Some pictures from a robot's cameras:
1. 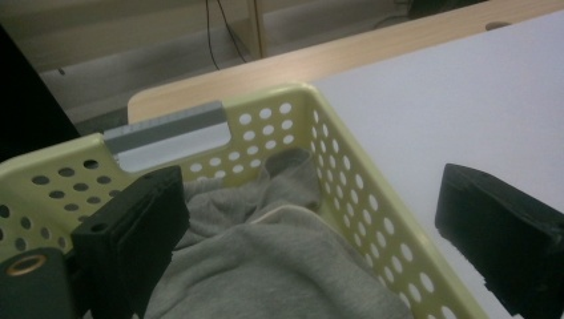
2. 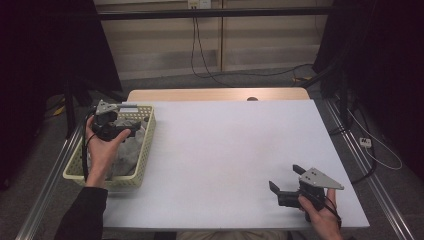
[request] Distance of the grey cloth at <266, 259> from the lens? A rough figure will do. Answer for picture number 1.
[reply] 17 cm
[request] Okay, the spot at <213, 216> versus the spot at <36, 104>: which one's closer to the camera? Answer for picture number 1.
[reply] The spot at <213, 216>
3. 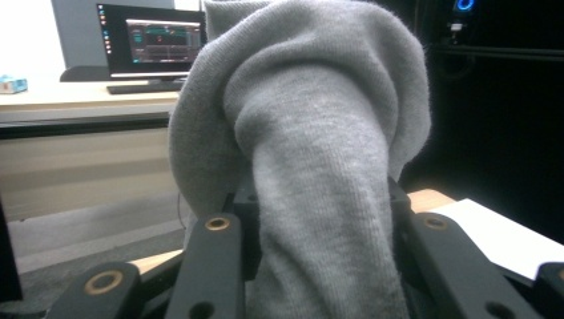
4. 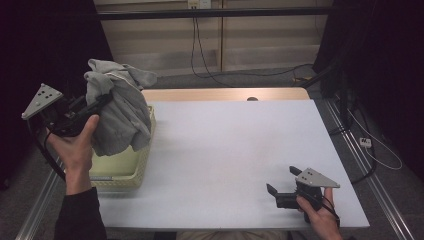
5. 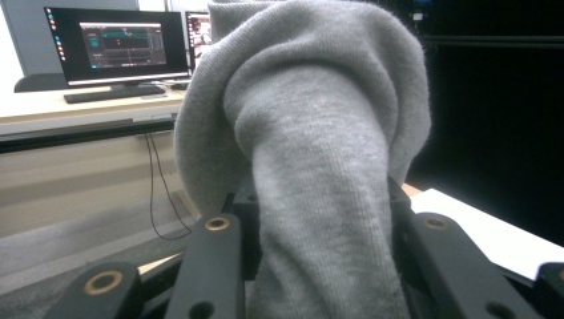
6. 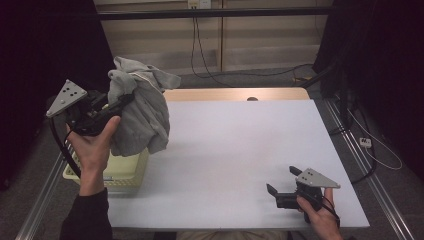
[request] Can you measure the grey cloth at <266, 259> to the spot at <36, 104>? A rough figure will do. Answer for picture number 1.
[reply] 110 cm
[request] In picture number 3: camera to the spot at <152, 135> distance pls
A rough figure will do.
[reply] 133 cm
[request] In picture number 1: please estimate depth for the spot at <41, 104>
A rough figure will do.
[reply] 92 cm
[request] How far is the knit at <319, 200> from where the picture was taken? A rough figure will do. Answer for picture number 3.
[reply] 7 cm
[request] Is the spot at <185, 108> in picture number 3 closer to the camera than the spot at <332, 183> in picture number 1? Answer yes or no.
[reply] Yes
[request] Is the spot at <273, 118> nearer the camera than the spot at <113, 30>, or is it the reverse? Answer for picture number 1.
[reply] The spot at <273, 118>
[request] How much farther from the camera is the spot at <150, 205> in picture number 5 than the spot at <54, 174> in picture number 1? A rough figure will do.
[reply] 127 cm
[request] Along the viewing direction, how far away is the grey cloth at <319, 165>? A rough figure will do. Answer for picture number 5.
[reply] 7 cm
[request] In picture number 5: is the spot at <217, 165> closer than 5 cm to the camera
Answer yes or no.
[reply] No
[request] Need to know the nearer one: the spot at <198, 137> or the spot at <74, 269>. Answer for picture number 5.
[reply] The spot at <198, 137>
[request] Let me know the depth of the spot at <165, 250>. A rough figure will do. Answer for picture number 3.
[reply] 139 cm
